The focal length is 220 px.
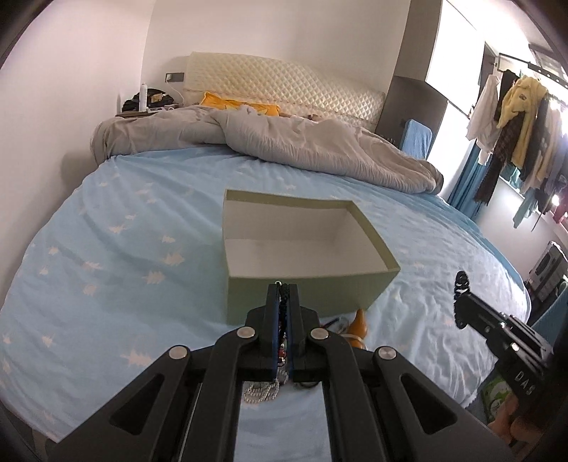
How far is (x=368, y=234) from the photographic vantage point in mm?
356

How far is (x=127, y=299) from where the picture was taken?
10.05 inches

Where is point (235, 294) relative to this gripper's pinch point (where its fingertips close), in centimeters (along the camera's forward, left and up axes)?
(9.9, 5.0, -3.1)

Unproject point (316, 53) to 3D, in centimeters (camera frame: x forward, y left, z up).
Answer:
(135.4, -29.8, 151.2)

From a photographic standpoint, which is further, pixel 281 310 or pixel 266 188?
pixel 266 188

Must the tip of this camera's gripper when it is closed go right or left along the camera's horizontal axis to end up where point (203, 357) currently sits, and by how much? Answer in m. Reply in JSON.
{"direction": "left", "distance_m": 0.028}

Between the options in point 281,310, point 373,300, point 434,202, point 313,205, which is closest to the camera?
point 281,310

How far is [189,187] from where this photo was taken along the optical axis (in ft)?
1.696

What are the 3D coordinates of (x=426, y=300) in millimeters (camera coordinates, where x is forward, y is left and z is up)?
(376, -311, -142)

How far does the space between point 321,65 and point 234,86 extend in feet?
2.494

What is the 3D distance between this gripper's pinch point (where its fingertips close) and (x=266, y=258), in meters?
0.260

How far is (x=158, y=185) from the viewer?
502 mm

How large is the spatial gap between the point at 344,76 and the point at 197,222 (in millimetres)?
1876

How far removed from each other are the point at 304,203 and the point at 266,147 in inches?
16.91

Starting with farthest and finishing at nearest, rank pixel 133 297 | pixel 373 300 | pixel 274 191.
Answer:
pixel 274 191 > pixel 373 300 > pixel 133 297

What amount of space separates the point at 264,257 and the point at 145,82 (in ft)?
6.440

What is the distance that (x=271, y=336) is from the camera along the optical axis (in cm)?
7.7

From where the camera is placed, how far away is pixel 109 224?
0.356 metres

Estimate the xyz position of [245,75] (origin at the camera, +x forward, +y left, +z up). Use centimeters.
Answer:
(135.7, 27.6, 122.7)

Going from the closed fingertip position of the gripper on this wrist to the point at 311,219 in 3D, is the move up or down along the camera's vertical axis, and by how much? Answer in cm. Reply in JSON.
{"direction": "up", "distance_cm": 6.3}

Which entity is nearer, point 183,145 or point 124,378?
point 124,378

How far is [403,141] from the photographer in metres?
1.460

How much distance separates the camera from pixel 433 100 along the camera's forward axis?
1308 millimetres

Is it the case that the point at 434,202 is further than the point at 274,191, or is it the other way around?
the point at 434,202

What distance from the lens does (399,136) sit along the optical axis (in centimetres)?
172.0

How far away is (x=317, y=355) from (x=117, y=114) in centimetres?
182.3
